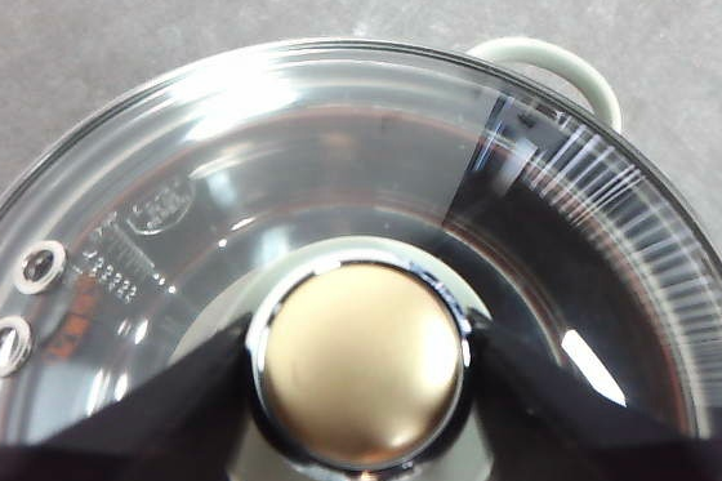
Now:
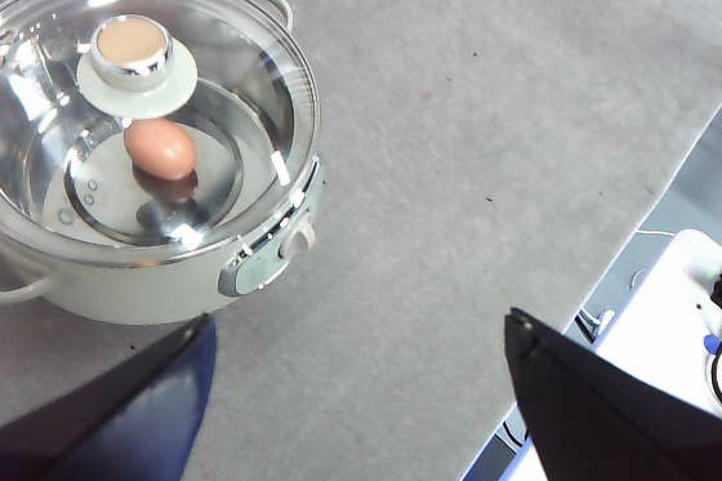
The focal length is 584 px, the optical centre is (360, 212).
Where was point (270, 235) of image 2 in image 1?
out of view
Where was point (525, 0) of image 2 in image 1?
out of view
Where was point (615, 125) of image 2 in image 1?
out of view
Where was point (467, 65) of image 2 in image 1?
out of view
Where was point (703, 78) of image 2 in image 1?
out of view
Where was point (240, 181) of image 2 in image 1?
hidden
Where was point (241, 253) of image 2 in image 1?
out of view
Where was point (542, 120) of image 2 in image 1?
out of view
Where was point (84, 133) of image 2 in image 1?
hidden
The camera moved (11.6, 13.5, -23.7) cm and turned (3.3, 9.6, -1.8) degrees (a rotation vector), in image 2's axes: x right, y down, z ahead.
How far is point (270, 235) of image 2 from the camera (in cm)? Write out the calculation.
Same point in image 1: out of view, so can't triangulate
Estimated depth ~ 39.0 cm
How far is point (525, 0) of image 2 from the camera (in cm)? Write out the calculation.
Same point in image 1: out of view, so can't triangulate
Estimated depth ~ 72.0 cm
